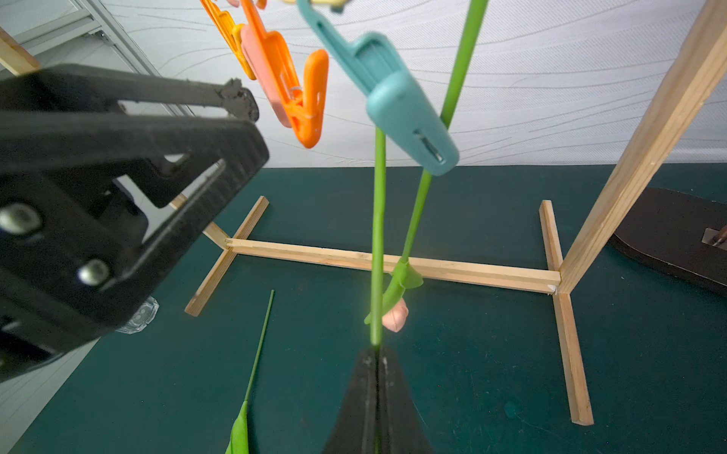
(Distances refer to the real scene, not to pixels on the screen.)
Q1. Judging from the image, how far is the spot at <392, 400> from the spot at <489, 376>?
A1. About 31.3 centimetres.

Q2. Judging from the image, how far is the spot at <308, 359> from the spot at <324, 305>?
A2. About 7.9 centimetres.

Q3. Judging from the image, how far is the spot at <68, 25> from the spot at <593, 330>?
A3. About 100.1 centimetres.

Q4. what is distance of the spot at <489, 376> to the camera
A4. About 31.1 centimetres.

